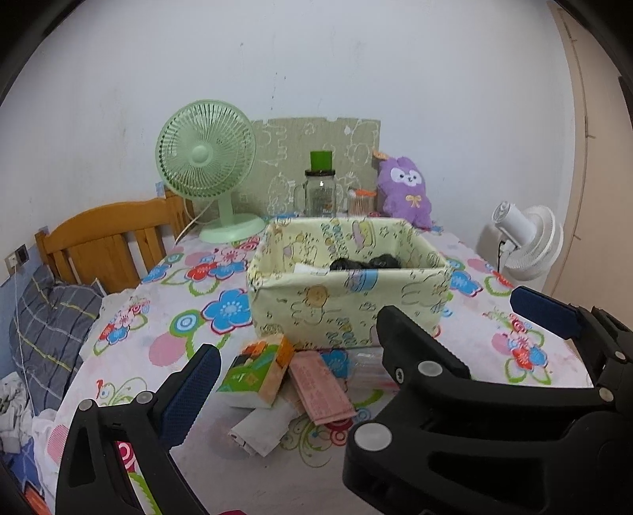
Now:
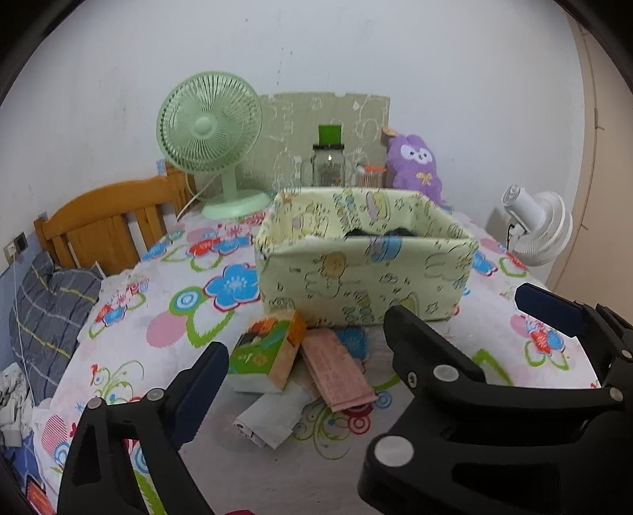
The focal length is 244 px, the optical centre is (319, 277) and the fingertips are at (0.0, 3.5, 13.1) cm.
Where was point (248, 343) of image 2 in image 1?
[241, 364]
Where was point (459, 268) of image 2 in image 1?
[435, 295]
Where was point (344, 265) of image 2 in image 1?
[326, 296]
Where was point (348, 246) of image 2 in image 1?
[328, 280]
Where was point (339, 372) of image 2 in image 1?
[322, 390]
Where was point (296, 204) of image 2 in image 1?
[286, 234]
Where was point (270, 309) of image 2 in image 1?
[261, 334]
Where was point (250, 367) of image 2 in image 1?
[243, 386]
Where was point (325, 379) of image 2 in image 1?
[309, 397]
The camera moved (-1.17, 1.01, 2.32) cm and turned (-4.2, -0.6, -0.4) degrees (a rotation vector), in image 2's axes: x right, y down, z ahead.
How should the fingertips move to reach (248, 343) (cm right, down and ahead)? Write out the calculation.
In image 1: (241, 364)
Lens distortion: small
With the camera's turn undone = (241, 364) rotated by (4.2, 0.6, 0.4) degrees = (245, 344)
Disparity in x = 245 - 248 = -3 px, too small to triangulate
Depth ~ 19.0 cm
Right of the camera ~ -5.8 cm
Down from the camera ~ 5.4 cm
From the fingertips = (right, down, depth) - fingertips = (-5.8, 5.4, 19.0) - (0.0, 3.5, 13.1) = (-5.8, 1.9, 5.9) cm
Between the fingers? no
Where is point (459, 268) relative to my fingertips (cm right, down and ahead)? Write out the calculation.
In image 1: (435, 295)
Lens distortion: too large to triangulate
Depth ~ 19.6 cm
Right of the camera ~ 12.7 cm
Down from the camera ~ -0.8 cm
From the fingertips = (right, down, depth) - fingertips = (12.7, -0.8, 19.6) - (0.0, 3.5, 13.1) = (12.7, -4.3, 6.5) cm
Between the fingers? no
